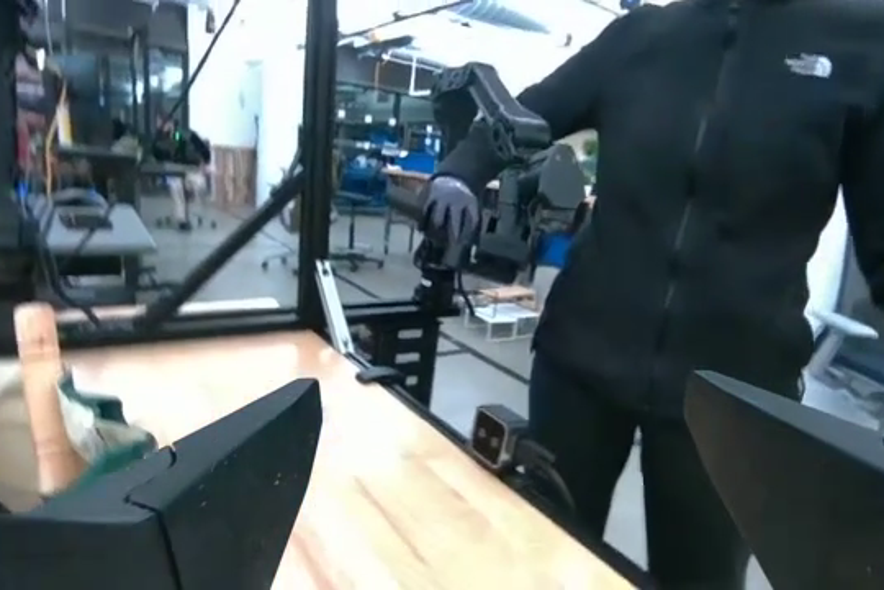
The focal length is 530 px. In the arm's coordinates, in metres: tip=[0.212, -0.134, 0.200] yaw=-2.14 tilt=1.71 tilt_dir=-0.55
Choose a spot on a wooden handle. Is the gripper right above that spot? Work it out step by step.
Wooden handle: at (59, 459)
Where the gripper would land: below the picture
Error right in the picture ~ -0.182 m
Error up in the picture ~ 0.120 m
Picture right, in the arm's axes = (cos(yaw), sin(yaw)) = (cos(-2.14), sin(-2.14)) = (-0.539, -0.842)
Picture up, in the arm's axes = (-sin(yaw), cos(yaw)) = (0.842, -0.539)
Move = error right * picture right + error up * picture up = -0.182 * (-0.539, -0.842) + 0.120 * (0.842, -0.539) = (0.199, 0.089) m
Target = tip + move = (0.212, -0.134) + (0.199, 0.089) = (0.411, -0.045) m
Distance to move = sqrt(0.199**2 + 0.089**2) = 0.218 m
Lined up (within 0.02 m)? 0.218 >= 0.02, so no
